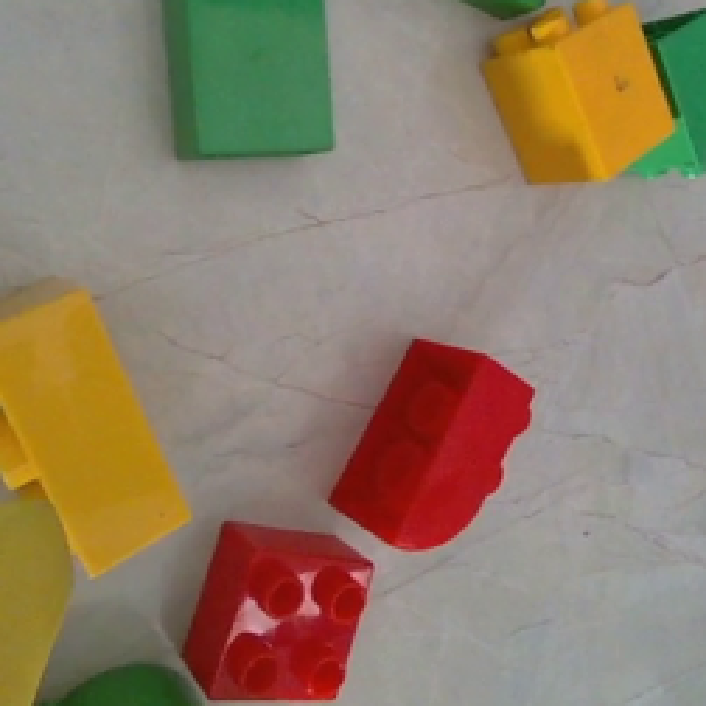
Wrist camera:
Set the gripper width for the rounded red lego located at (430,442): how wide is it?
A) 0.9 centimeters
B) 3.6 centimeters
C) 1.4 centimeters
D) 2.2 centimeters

B

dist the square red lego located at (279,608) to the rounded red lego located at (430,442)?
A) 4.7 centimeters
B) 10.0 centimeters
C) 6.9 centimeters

A

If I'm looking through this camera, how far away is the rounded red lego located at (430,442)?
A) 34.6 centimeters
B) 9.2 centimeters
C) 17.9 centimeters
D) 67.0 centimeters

C

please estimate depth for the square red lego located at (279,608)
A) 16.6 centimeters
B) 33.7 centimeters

A

